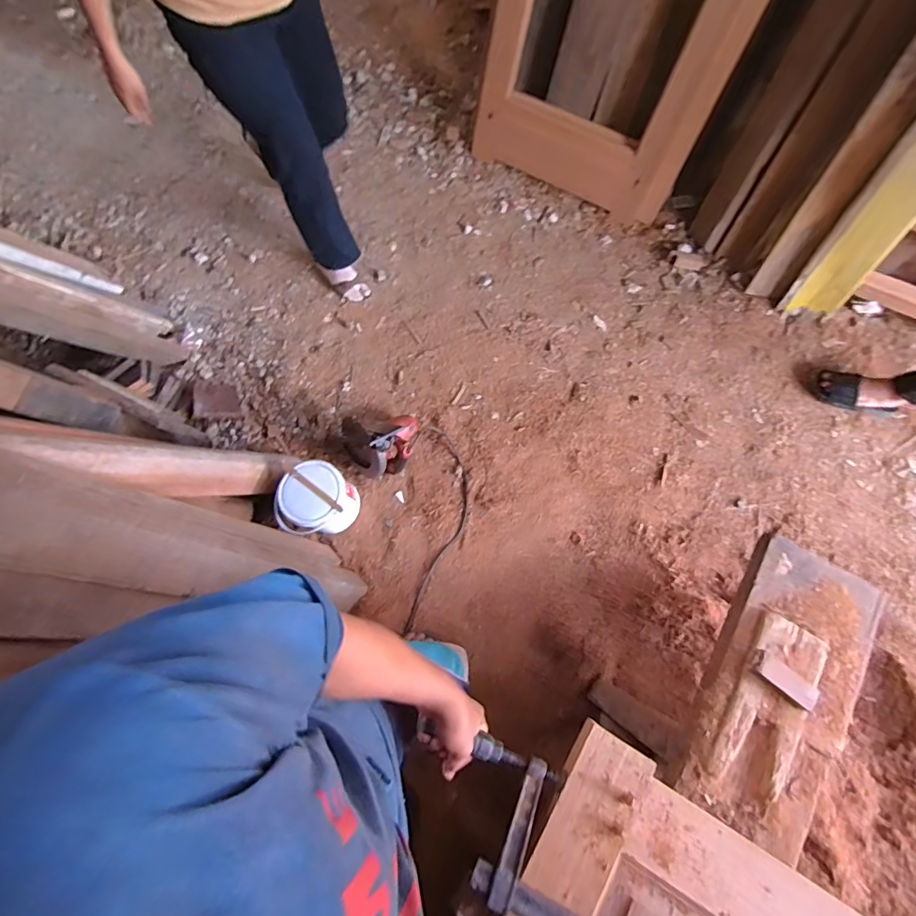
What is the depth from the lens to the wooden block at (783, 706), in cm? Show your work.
Opposite edges: (784, 617), (718, 783)
Actual span across the line of sight: about 27.1 cm
Apparent span = sqrt((784 - 718)^2 + (783 - 617)^2) = 179 px
Focal length: about 490 px
Depth = focal length * actual span / apparent span = 490 * 27.1 / 179 = 74.2 cm
